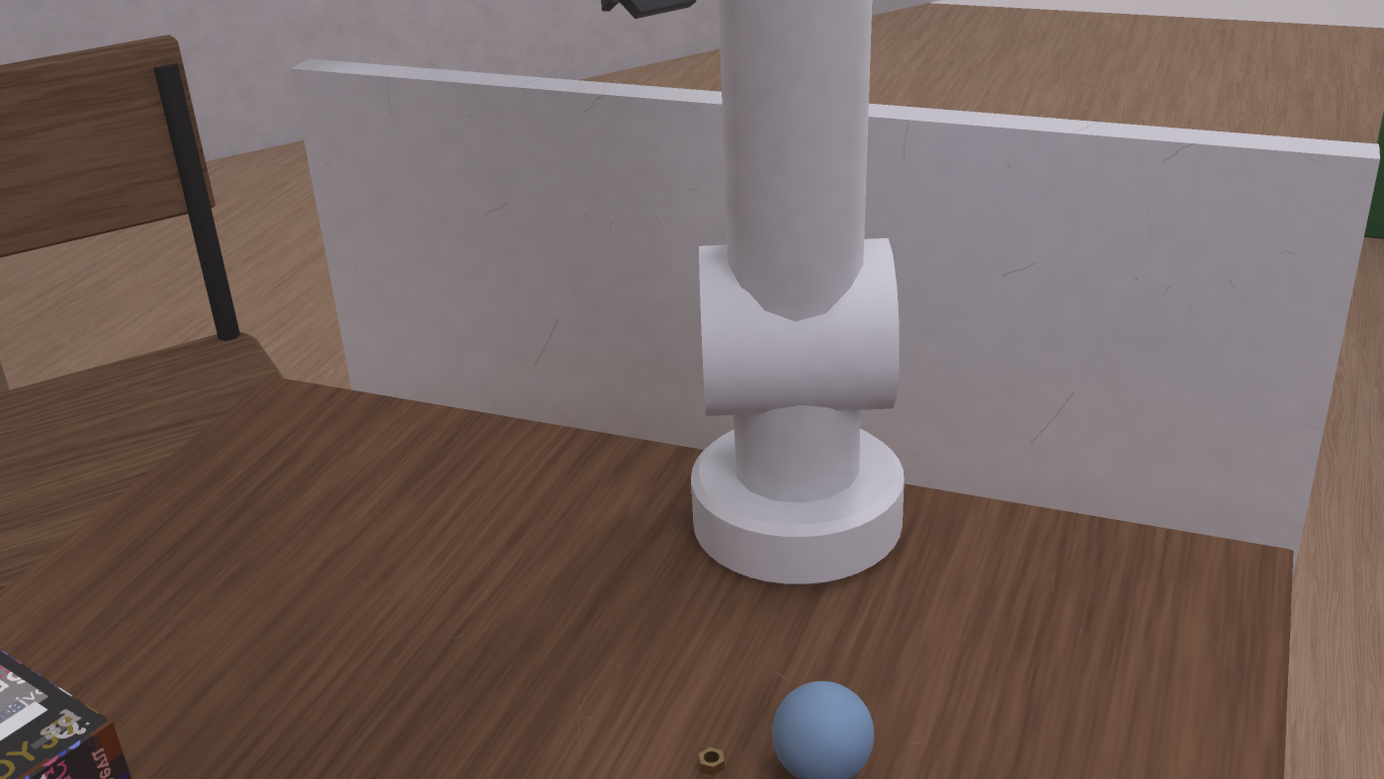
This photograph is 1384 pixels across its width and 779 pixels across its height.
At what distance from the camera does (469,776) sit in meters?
0.574

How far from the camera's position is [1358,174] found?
0.671 meters

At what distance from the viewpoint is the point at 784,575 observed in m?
0.664

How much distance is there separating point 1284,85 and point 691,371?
350.9cm

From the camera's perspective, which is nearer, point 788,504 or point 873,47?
point 788,504

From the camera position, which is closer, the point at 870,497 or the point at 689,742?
the point at 689,742

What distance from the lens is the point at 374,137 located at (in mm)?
868

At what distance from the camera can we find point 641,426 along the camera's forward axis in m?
0.902

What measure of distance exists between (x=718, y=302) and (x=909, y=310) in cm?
20.5

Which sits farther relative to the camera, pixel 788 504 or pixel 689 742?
pixel 788 504

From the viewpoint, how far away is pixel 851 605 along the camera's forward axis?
0.656 meters

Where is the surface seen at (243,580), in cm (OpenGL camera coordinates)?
(-21.8, -9.3, -69.3)

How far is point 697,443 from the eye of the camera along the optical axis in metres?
0.892

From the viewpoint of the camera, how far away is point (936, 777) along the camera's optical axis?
0.562 meters

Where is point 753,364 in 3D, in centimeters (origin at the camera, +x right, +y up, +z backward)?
(2.7, 1.1, -62.1)

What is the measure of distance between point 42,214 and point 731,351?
1.325 meters

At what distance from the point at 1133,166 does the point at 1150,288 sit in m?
0.067
